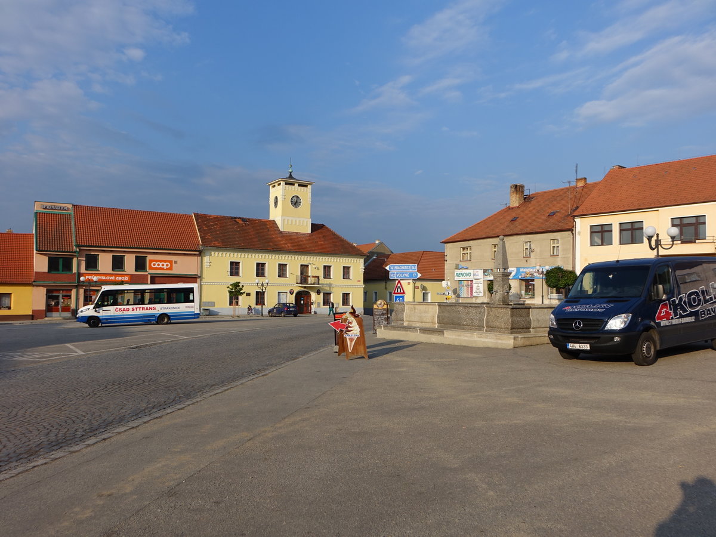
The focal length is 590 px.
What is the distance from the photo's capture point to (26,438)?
23.9 feet

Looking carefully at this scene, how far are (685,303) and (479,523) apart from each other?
11192 millimetres

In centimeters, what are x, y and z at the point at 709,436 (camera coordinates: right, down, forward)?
(379, 181, 634)

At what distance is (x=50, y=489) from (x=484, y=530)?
12.5 feet

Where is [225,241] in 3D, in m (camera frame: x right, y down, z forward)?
(-12.67, -2.59, 56.06)

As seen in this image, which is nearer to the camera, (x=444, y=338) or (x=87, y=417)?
(x=87, y=417)

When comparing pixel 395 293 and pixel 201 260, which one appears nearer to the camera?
pixel 395 293

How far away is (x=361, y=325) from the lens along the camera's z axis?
14961mm

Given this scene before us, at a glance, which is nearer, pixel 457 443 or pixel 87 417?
pixel 457 443

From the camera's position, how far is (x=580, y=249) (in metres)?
42.3

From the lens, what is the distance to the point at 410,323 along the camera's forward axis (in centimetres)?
2145

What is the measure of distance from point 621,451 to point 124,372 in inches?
430

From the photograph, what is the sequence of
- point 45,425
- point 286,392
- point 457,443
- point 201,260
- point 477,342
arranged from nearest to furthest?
point 457,443 < point 45,425 < point 286,392 < point 477,342 < point 201,260

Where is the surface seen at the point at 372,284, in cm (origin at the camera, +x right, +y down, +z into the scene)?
(186, 208, 7456)

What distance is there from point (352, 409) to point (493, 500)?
3.99 meters

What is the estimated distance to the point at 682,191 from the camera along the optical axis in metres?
37.1

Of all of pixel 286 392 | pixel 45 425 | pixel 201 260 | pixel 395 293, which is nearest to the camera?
pixel 45 425

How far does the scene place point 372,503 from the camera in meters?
4.64

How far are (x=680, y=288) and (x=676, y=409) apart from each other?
21.3ft

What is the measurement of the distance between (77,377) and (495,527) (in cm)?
1085

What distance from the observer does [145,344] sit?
21.0m

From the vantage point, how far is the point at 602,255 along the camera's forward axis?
1612 inches

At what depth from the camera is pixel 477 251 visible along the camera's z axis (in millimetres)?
52875
